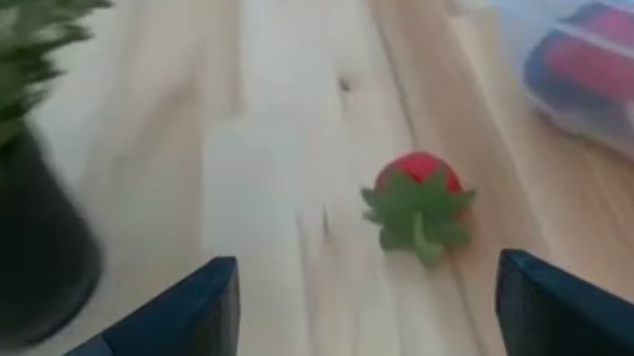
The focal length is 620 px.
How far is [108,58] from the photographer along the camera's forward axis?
38.1cm

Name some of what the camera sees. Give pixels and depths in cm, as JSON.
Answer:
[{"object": "lone red toy strawberry", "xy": [418, 201], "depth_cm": 20.9}]

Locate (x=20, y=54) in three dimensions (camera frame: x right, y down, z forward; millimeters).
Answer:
(-71, -30, 146)

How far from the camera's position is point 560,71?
21.6 cm

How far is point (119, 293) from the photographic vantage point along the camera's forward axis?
254mm

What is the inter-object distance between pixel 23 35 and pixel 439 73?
193mm

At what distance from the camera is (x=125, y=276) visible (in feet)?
0.851

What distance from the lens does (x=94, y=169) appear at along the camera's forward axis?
0.312 meters

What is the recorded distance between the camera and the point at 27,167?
206 mm

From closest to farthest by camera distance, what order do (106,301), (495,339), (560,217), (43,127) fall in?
(495,339)
(560,217)
(106,301)
(43,127)

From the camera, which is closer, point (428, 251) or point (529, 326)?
point (529, 326)

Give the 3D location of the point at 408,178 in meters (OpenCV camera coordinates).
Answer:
(0.030, 0.000, 0.206)

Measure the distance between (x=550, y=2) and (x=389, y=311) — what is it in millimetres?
113

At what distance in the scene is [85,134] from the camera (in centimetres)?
33.5

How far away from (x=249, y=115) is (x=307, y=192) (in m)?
0.064

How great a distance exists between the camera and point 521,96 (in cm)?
26.3

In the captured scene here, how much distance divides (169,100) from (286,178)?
10.0cm

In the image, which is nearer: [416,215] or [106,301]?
[416,215]
